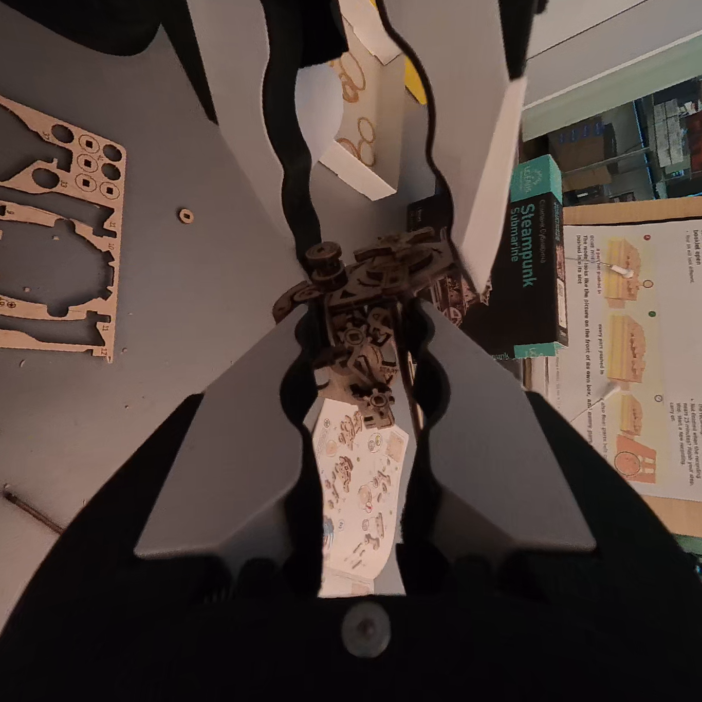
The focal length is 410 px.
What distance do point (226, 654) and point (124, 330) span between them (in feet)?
0.81

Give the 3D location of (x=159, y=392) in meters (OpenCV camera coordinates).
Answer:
(-0.122, 0.025, 0.273)

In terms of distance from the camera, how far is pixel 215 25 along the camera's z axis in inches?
4.39

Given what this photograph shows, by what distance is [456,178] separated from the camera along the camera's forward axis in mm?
109

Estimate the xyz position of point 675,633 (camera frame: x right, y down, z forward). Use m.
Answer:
(0.042, 0.036, 0.052)

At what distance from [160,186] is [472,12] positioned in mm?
250

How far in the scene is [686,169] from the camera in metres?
3.03

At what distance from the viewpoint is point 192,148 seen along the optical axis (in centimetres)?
29.9

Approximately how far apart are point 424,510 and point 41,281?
0.25 metres

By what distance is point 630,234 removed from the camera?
1.422 feet

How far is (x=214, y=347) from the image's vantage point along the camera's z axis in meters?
0.30

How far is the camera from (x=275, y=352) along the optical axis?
10.7cm

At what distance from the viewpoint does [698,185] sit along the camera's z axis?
3049mm

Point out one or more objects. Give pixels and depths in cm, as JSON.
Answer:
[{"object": "wooden model", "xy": [359, 307], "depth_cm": 13.8}]
